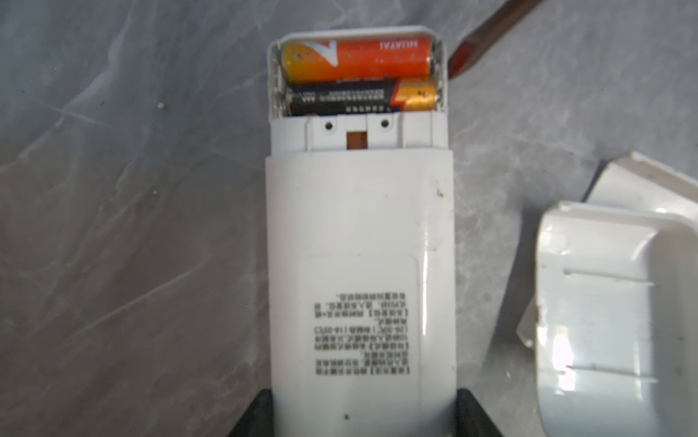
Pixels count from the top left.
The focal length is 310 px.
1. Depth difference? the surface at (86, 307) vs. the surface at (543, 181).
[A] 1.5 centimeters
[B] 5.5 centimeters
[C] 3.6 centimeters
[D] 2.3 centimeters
C
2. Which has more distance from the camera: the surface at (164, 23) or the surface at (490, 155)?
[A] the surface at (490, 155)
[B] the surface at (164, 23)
B
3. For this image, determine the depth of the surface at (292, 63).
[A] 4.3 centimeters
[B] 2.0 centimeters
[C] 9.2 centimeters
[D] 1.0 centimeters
C
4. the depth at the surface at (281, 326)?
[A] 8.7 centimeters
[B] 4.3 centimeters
A
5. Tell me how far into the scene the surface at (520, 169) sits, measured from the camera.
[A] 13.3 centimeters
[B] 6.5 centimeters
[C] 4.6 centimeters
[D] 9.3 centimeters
D
